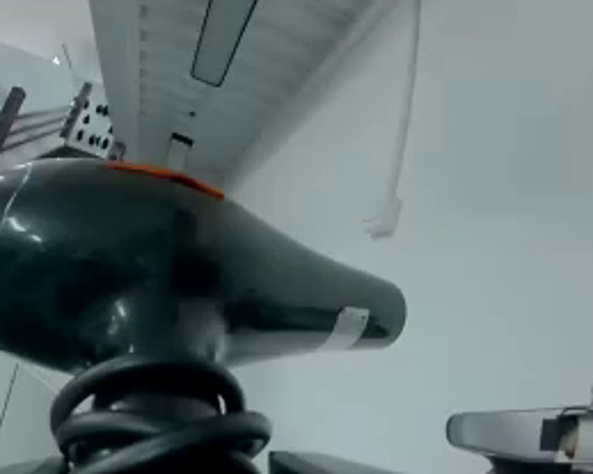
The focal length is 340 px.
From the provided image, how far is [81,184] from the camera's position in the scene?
9.4cm

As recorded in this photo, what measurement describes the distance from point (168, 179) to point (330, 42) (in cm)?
213.4

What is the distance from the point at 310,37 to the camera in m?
1.94

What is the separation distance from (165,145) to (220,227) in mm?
4027

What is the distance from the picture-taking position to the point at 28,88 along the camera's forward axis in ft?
10.64

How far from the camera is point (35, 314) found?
8.0 cm

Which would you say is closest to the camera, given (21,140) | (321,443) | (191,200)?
(191,200)

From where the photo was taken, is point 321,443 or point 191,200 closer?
point 191,200

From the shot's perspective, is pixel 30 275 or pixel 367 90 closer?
pixel 30 275

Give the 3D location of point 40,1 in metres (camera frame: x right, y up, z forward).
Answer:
(-3.672, 4.123, 4.143)

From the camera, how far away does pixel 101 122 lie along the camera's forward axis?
250.74 inches

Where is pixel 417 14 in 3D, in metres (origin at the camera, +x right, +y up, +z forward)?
(0.454, 0.746, 1.171)

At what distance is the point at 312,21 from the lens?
1821 mm

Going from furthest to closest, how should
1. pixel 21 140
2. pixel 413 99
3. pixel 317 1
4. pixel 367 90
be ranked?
pixel 21 140 → pixel 317 1 → pixel 367 90 → pixel 413 99

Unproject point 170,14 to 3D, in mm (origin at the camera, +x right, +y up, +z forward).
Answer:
(-652, 1388, 1894)

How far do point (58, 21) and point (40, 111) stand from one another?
7.614 feet

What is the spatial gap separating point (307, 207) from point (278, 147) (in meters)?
1.00

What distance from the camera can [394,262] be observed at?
831mm

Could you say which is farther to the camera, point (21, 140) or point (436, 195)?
point (21, 140)

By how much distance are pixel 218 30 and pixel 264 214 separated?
3.139ft

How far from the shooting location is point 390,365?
69.5 cm

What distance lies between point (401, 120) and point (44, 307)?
3.550 feet

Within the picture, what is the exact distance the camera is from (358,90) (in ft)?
4.67
